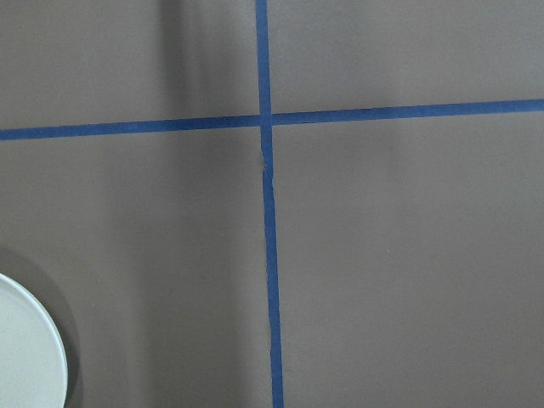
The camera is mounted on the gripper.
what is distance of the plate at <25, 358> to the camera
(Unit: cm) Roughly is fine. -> 36 cm
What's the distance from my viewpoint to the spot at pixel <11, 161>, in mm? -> 360 mm
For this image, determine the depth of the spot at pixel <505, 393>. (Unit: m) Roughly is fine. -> 0.35 m
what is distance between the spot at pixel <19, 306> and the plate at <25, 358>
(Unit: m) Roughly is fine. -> 0.05 m
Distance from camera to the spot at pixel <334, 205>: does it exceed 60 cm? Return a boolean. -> false
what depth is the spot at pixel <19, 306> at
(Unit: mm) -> 360 mm
